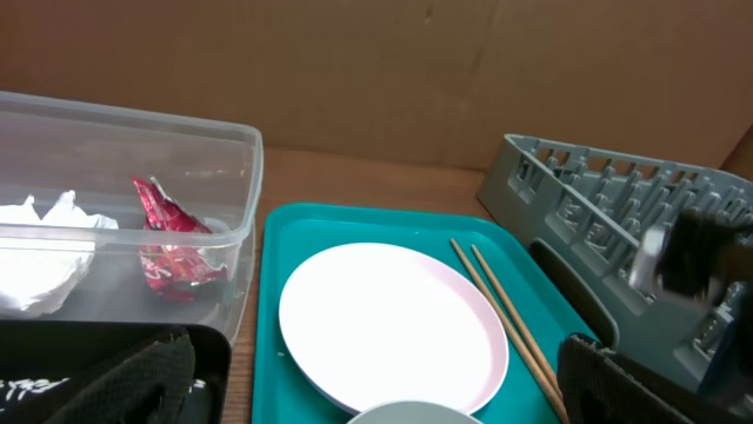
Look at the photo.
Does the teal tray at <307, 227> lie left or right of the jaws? left
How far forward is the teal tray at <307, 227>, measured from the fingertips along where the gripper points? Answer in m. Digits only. 0.302
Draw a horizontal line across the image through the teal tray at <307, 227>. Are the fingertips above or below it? below
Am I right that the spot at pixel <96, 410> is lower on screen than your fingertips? yes
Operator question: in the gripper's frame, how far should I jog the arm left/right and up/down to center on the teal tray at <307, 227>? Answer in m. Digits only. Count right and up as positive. (-0.077, -0.129)
